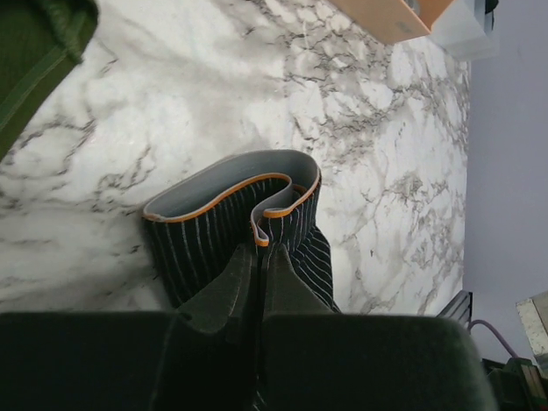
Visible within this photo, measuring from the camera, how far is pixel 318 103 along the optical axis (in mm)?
246

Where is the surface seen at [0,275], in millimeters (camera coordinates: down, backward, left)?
(22, -108, 86)

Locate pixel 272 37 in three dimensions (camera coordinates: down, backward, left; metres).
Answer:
(-0.100, -0.204, 0.001)

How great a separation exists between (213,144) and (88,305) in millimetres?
90

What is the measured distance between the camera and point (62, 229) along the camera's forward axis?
4.79 inches

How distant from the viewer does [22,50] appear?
10.5 cm

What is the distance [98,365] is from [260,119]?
18.1 cm

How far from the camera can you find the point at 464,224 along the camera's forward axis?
26.39 inches

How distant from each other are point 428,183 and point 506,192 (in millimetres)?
303

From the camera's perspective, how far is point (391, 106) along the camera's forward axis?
353 mm

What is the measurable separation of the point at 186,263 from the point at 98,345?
11.8cm

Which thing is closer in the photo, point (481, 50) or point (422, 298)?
point (422, 298)

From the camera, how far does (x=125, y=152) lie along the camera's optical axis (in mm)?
138

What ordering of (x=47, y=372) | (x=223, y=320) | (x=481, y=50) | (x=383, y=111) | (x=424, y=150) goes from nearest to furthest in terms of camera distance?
1. (x=47, y=372)
2. (x=223, y=320)
3. (x=383, y=111)
4. (x=424, y=150)
5. (x=481, y=50)

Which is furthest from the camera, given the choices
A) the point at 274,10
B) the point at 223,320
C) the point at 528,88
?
the point at 528,88

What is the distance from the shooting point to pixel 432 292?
50.9cm

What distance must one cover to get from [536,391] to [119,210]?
0.759ft

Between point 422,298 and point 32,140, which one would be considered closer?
point 32,140

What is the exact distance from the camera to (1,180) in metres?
0.108

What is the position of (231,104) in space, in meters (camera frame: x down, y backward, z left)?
(-0.053, -0.181, 0.022)

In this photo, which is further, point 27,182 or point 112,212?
point 112,212

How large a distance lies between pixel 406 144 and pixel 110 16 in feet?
1.108

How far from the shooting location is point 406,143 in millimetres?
392
